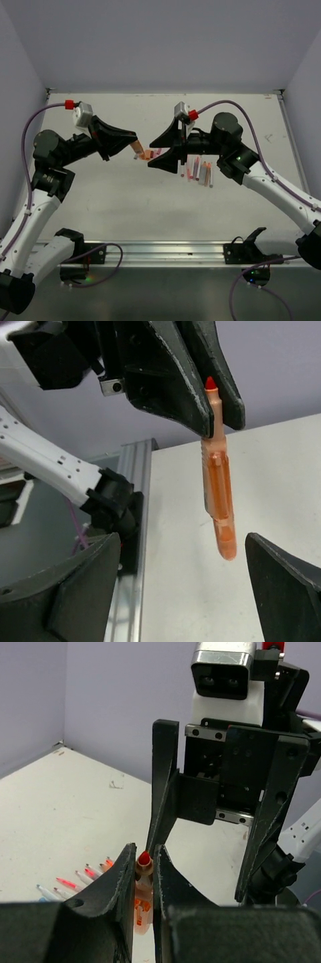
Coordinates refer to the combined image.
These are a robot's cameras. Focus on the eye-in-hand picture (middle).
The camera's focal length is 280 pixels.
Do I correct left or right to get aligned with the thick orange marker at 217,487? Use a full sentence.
To reach the thick orange marker at 217,487, the hand has to go right.
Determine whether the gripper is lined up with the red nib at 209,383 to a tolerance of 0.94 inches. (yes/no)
no
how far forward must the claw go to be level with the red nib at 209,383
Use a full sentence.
The axial distance from the jaws to the red nib at 209,383 is 4.6 centimetres.
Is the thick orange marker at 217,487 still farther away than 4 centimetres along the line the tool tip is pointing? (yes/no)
no
